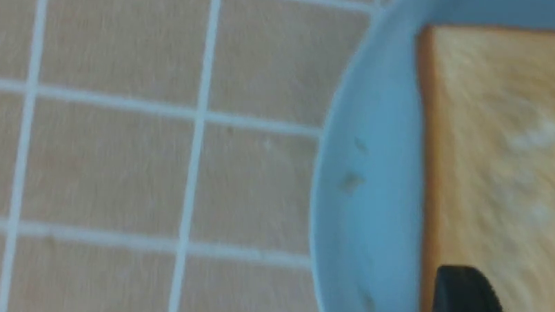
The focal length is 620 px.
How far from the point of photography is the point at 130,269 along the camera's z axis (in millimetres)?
187

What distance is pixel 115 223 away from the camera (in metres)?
0.186

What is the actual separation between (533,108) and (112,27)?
0.406ft

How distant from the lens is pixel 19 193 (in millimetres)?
185

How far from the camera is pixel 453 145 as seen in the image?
175 mm

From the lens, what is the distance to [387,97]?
0.181 m

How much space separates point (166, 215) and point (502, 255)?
9.9cm

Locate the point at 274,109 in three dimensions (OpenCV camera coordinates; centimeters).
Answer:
(-0.1, -1.4, 18.8)

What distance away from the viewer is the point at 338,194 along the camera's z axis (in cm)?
17.6

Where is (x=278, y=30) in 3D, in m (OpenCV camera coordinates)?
(0.000, -0.038, 0.187)

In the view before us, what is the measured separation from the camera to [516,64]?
176 mm

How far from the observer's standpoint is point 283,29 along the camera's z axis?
0.187 meters

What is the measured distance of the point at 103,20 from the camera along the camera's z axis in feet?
0.605

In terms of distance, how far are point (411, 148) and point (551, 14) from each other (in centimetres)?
6.0

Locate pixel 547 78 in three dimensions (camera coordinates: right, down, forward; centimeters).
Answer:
(7.8, -2.2, 17.6)

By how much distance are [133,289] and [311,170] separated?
6.3 centimetres

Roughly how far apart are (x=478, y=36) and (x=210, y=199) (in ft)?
0.301
